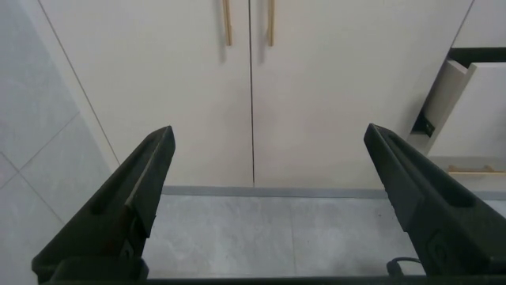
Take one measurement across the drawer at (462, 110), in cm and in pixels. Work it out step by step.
True size ≈ 23.8 cm
Edge pixels: (462, 49), (462, 157)
Apparent size = 157 - 49 = 108 px
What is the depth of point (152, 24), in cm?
50.7
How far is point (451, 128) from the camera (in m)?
0.542
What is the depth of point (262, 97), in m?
0.610
